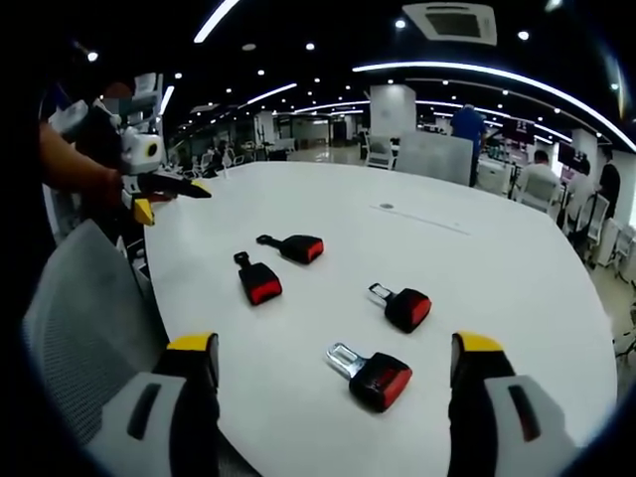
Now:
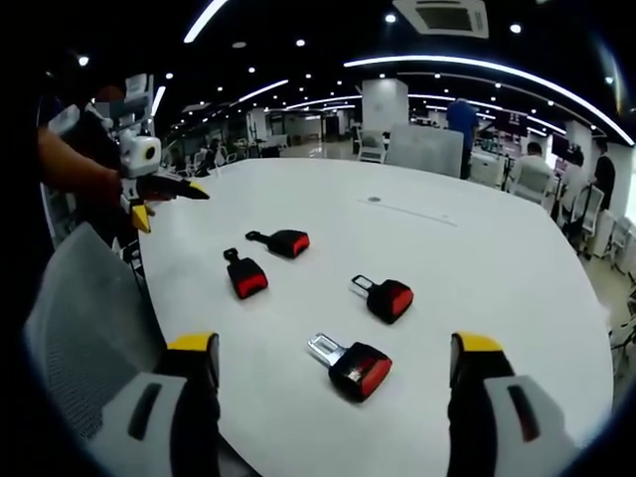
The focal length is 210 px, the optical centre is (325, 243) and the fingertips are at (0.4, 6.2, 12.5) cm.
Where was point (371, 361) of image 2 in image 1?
[392, 372]
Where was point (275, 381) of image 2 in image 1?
[292, 391]
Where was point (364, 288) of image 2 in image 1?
[381, 297]
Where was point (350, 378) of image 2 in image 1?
[372, 390]
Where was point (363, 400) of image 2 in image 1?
[383, 411]
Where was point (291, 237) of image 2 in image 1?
[305, 242]
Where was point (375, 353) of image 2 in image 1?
[397, 364]
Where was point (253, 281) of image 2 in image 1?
[267, 287]
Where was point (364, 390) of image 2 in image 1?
[386, 401]
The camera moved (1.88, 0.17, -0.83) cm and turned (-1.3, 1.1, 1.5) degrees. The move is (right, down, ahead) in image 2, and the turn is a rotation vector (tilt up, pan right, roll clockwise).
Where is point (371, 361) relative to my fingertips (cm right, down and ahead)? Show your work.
In image 1: (392, 372)
Lens distortion: too large to triangulate
Estimated depth ~ 16.8 cm
Right of the camera ~ 4.2 cm
Down from the camera ~ 10.8 cm
From the fingertips = (right, down, depth) - fingertips = (4.2, 10.8, 16.8) - (0.4, 6.2, 12.5) = (3.8, 4.6, 4.3) cm
Between the fingers? no
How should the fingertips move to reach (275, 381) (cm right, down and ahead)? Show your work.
In image 1: (292, 391)
Lens distortion: too large to triangulate
Estimated depth ~ 18.1 cm
Right of the camera ~ -5.2 cm
Down from the camera ~ 14.3 cm
From the fingertips = (right, down, depth) - fingertips = (-5.2, 14.3, 18.1) - (0.4, 6.2, 12.5) = (-5.6, 8.1, 5.6) cm
Between the fingers? no
